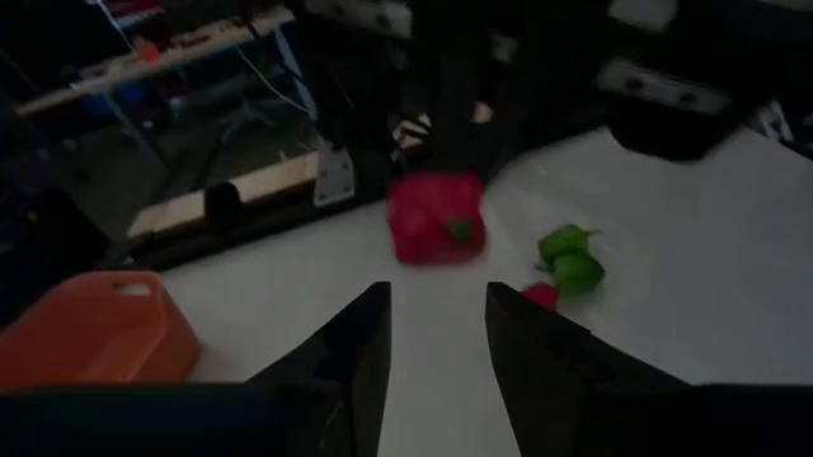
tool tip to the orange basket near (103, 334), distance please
I estimate 440 millimeters.
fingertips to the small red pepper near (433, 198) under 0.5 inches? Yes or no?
no
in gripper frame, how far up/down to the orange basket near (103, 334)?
You'd move 179 millimeters down.
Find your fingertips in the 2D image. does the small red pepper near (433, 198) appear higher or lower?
In the 2D image, the small red pepper near (433, 198) appears higher than the fingertips.
